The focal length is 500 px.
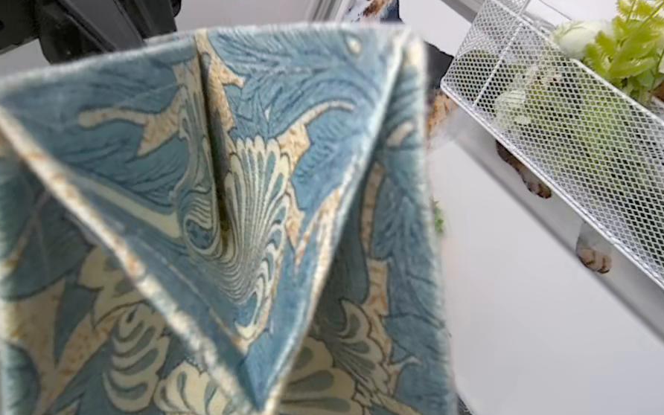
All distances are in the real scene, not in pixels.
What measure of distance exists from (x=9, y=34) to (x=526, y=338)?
0.654 meters

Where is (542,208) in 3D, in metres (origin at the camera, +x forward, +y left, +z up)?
(0.660, -0.270, -0.003)

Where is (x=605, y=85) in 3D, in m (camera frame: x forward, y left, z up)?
(0.476, -0.249, 0.104)

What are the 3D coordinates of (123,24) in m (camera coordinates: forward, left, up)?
(0.188, 0.079, 0.064)

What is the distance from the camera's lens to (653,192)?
0.466m

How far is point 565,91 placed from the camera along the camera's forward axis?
1.663 ft

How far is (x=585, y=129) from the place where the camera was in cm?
49.6

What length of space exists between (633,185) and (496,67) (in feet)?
0.594

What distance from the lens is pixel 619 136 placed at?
0.474m

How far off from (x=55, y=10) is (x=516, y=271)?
627mm

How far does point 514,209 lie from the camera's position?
68.7 centimetres

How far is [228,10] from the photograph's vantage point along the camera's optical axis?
852 mm

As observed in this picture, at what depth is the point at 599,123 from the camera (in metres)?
0.486

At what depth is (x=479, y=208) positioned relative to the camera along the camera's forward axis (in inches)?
28.62

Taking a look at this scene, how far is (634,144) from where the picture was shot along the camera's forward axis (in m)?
0.469
